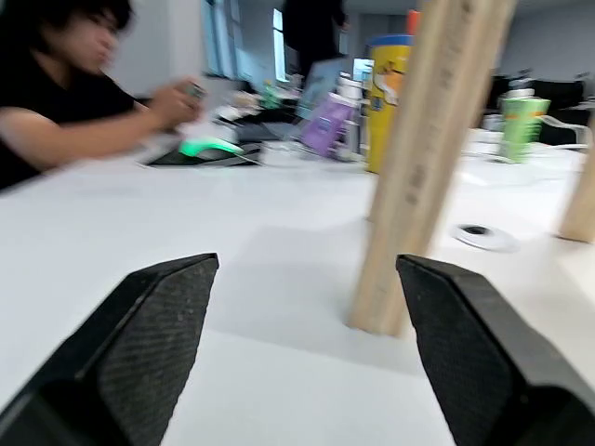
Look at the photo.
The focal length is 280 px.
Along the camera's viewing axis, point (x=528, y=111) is 56.0 cm out.
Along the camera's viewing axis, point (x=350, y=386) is 14.4 cm out.
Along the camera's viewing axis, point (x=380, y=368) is 15.4 cm out.
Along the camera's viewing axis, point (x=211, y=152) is 62.0 cm out.
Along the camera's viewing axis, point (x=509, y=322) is 5.6 cm out.
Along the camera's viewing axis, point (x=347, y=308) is 19.5 cm out.
